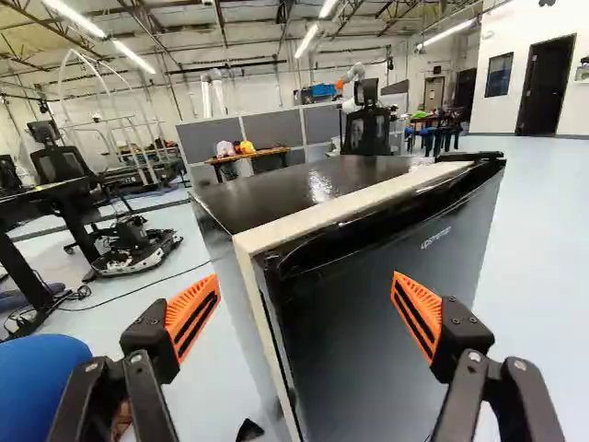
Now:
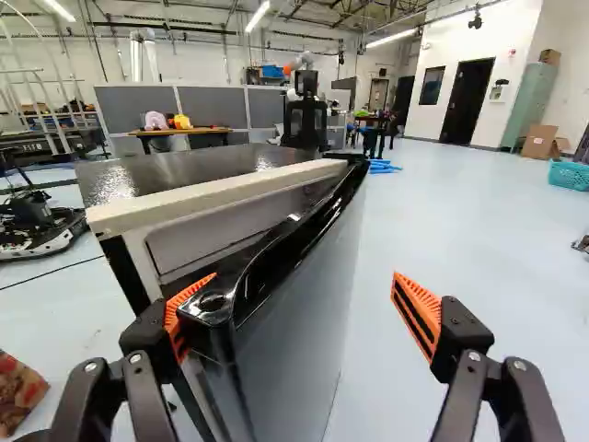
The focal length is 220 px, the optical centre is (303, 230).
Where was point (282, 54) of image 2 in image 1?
[330, 72]
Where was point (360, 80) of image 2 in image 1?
[412, 82]
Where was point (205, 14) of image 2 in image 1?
[259, 49]
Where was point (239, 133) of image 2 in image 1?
[296, 150]
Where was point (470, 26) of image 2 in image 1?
[542, 4]
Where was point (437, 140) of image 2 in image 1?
[513, 133]
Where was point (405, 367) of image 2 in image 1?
hidden
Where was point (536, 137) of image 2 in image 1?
out of view
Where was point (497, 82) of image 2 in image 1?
[582, 60]
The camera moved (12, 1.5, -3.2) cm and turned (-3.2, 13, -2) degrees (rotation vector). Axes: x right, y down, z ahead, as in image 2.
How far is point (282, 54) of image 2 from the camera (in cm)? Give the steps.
Same point in image 1: (330, 72)
Lens distortion: small
Without the rotation = (330, 72) rotated by (3.2, -13, 2) degrees = (286, 54)
Shift in x = 286 − 282 = 4 px, too small to triangulate
Estimated depth ≈ 657.7 cm
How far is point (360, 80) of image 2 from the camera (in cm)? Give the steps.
Same point in image 1: (412, 82)
Lens distortion: small
Without the rotation = (412, 82) rotated by (3.2, -13, 2) degrees = (363, 80)
Shift in x = 363 − 360 = 3 px, too small to triangulate
Estimated depth ≈ 720.9 cm
